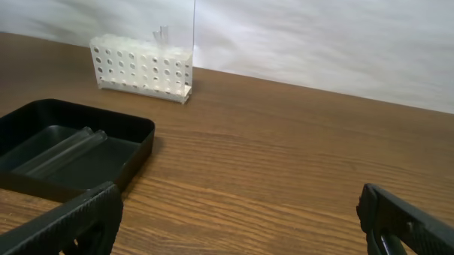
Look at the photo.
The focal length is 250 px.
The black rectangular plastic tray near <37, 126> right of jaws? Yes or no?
no
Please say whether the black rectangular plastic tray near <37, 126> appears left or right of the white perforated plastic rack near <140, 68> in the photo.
left
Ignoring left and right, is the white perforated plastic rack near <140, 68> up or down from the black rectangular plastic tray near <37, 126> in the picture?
up
